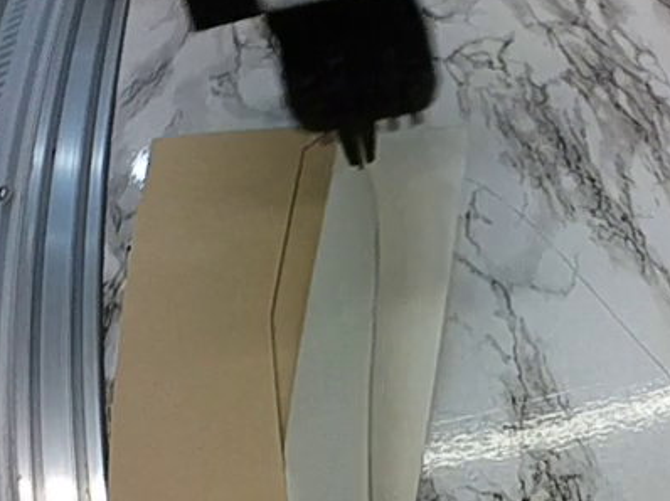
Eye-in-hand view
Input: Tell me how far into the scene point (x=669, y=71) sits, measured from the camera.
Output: 30.2 cm.
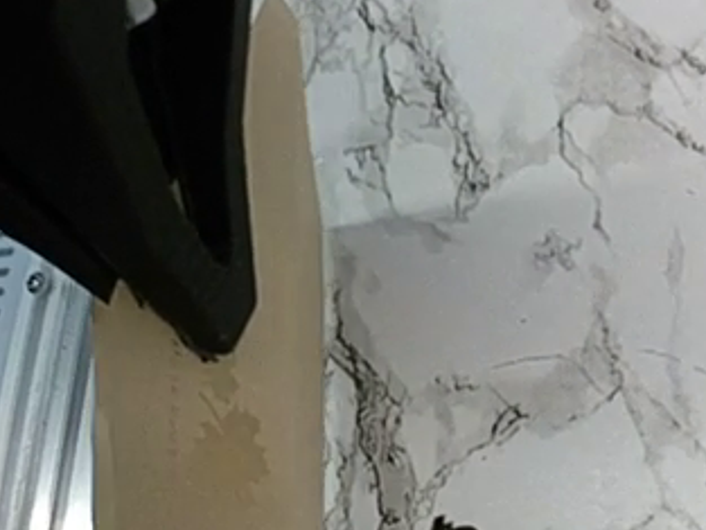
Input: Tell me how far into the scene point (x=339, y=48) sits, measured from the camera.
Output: 33.3 cm.
